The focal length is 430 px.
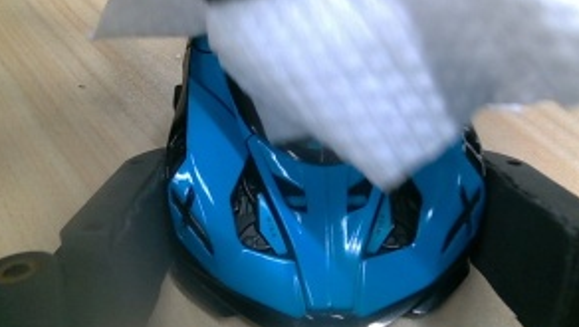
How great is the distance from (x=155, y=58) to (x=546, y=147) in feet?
0.38

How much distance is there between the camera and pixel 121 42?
135 mm

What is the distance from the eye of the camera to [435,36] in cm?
6.4

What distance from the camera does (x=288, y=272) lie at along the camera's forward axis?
0.07m

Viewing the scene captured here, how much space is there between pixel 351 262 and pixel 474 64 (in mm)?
38

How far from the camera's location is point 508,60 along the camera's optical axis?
61 mm

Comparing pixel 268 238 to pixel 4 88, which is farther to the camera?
pixel 4 88

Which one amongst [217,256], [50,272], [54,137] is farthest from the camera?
[54,137]

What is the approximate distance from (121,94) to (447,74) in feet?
0.31

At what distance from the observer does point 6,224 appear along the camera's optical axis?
0.344 feet

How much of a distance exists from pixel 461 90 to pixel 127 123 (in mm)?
90

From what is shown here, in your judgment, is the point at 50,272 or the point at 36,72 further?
the point at 36,72

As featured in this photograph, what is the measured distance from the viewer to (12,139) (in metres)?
0.12

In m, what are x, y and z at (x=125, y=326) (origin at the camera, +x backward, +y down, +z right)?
(-0.063, 0.024, -0.024)

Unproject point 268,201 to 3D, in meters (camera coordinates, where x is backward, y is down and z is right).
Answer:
(-0.079, 0.007, -0.004)

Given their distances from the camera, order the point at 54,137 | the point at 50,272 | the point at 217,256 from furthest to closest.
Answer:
1. the point at 54,137
2. the point at 217,256
3. the point at 50,272

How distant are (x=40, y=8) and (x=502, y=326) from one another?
0.17 m

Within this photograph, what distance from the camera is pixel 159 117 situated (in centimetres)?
12.1

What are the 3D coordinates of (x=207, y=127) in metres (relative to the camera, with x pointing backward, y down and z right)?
(-0.081, -0.007, -0.016)

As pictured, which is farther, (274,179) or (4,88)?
(4,88)

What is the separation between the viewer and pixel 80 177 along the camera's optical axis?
0.366 ft

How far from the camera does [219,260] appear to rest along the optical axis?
7.6cm

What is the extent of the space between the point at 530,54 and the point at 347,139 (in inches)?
1.10
